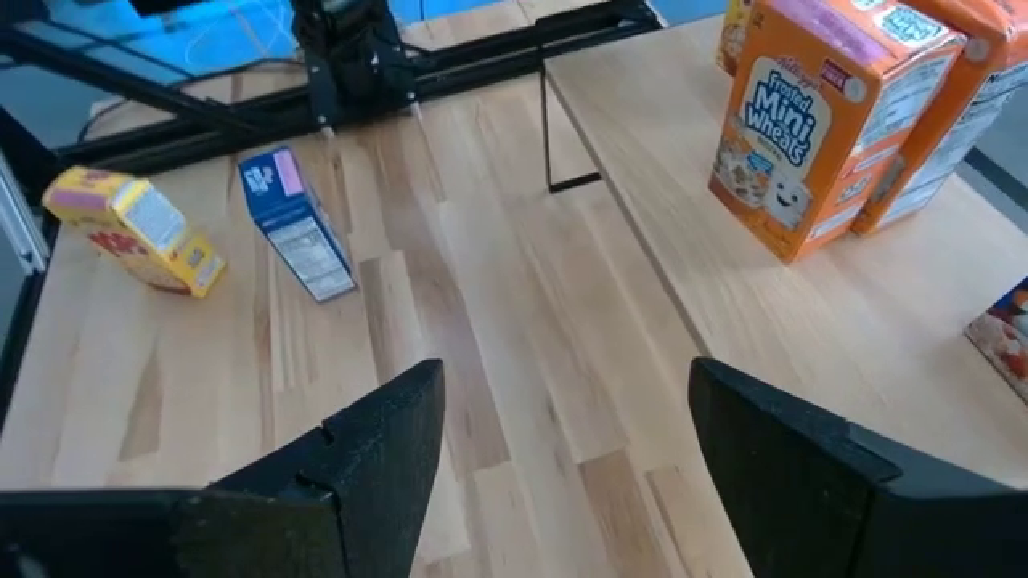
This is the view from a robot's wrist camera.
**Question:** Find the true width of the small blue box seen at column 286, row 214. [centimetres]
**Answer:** I'd say 4.6 centimetres.

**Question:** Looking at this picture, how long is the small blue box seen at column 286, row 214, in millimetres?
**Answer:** Estimated 134 millimetres.

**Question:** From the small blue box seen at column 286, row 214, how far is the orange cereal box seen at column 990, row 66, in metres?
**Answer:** It's about 0.413 metres.

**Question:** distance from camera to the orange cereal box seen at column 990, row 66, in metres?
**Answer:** It's roughly 0.206 metres from the lens.

